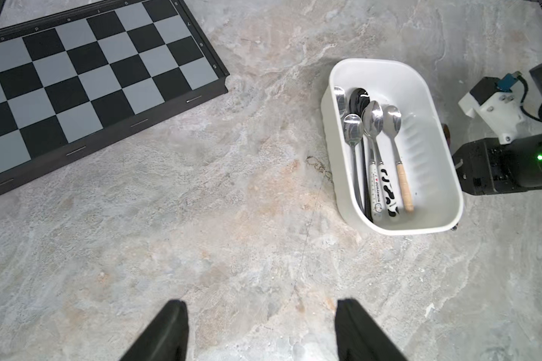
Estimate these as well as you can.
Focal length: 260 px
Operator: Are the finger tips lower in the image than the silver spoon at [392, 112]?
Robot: Yes.
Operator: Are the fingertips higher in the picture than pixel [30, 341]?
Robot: Yes.
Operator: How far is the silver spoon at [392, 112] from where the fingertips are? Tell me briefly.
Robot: The gap is 16.3 inches.
